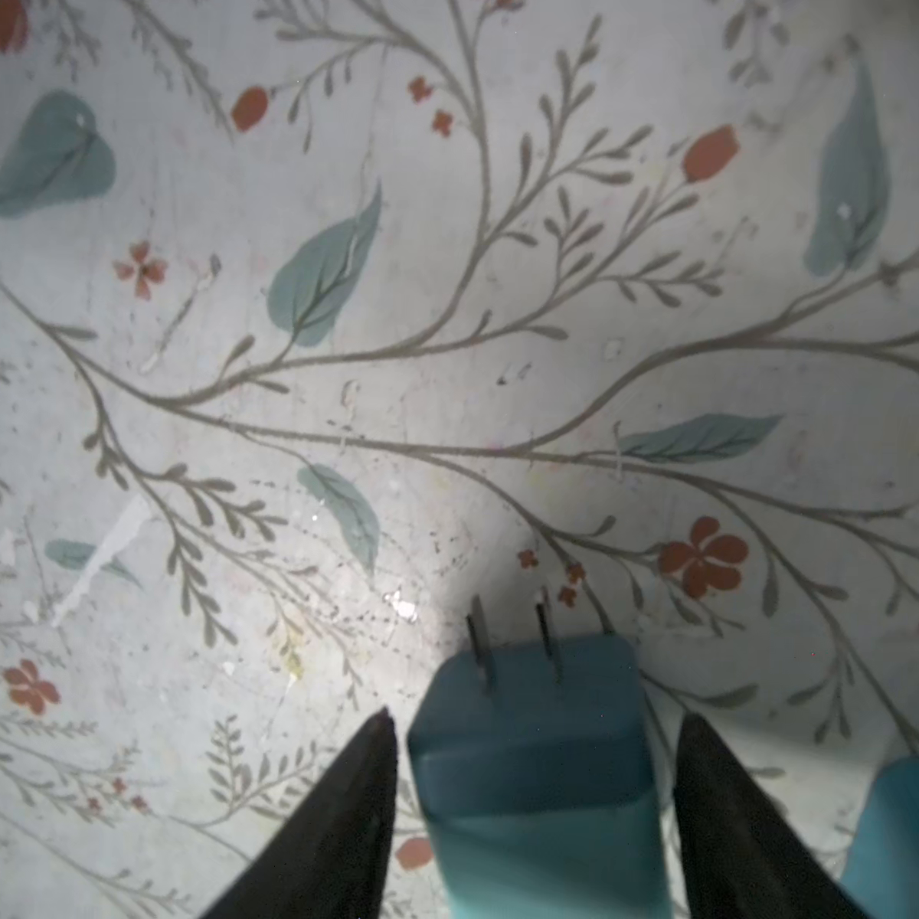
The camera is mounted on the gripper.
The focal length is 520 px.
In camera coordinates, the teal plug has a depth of 3.2 inches.
